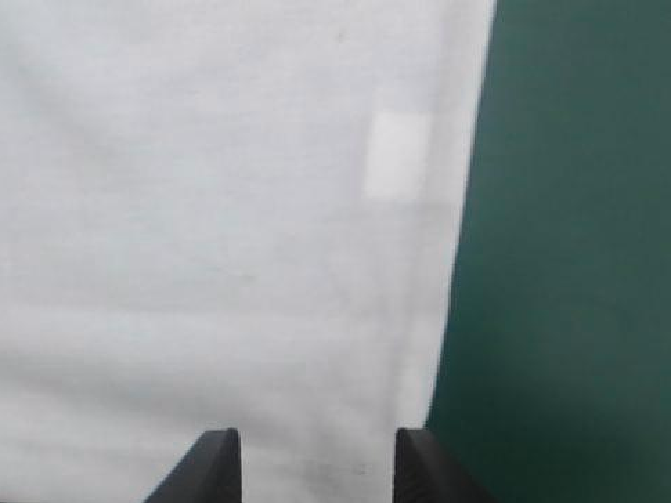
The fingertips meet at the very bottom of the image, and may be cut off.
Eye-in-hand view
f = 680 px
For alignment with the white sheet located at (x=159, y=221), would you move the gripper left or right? left
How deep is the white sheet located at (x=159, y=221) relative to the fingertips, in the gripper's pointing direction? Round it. 6 centimetres
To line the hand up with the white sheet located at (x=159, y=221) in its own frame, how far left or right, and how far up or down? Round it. 4 centimetres left; 3 centimetres up
